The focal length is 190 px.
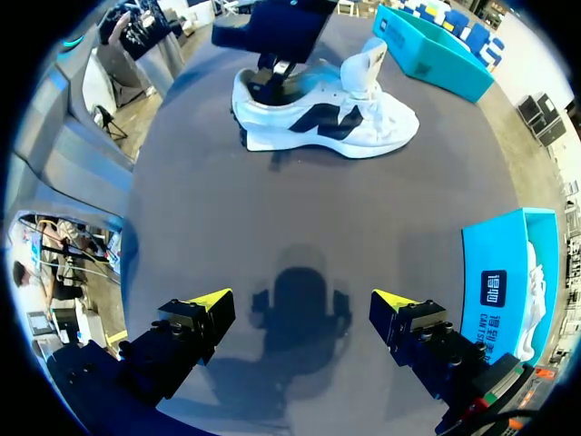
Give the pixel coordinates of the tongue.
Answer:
(368, 62)

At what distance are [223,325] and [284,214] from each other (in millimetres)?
181

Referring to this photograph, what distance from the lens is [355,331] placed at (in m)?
0.23

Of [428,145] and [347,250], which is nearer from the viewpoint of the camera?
[347,250]

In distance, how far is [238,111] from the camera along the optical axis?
20.8 centimetres

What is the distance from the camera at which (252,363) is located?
0.21 m

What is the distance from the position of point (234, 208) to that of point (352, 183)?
174 millimetres

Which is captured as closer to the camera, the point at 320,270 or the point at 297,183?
the point at 320,270

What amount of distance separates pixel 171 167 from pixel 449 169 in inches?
20.60

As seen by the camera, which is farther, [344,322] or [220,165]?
[220,165]

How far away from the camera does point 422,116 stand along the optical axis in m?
0.30

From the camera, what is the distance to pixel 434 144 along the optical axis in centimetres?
28.8

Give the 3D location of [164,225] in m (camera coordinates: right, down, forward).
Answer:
(-0.228, 0.004, 0.256)

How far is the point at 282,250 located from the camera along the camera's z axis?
0.25m

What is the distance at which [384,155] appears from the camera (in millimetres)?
279

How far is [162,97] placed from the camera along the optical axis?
326mm

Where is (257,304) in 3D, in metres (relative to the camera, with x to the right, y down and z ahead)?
(-0.061, 0.109, 0.235)

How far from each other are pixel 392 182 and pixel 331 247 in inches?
5.56
